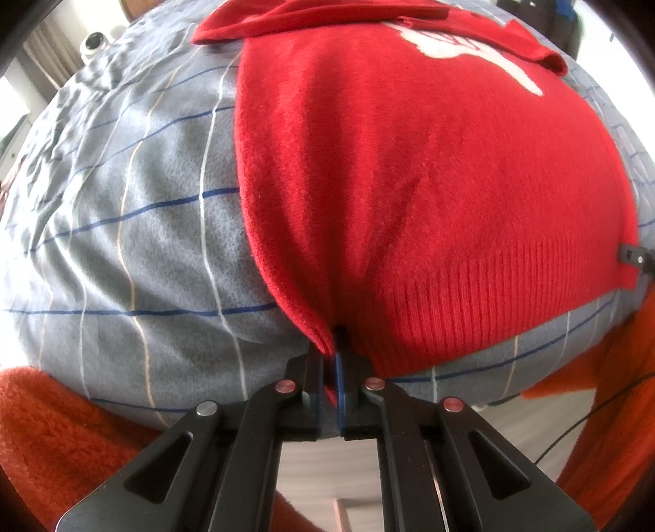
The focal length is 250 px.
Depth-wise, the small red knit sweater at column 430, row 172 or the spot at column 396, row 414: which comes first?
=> The nearer one is the spot at column 396, row 414.
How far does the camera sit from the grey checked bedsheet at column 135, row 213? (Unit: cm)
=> Maybe 9.2 cm.
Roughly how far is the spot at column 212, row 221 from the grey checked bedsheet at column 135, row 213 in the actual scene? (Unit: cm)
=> It comes to 4.5 cm.
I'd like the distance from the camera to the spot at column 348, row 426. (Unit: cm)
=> 6.2 cm or so.
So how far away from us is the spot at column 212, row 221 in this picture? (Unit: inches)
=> The camera is 3.6 in from the spot at column 212, row 221.
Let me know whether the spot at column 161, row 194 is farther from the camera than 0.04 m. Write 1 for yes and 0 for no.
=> 1
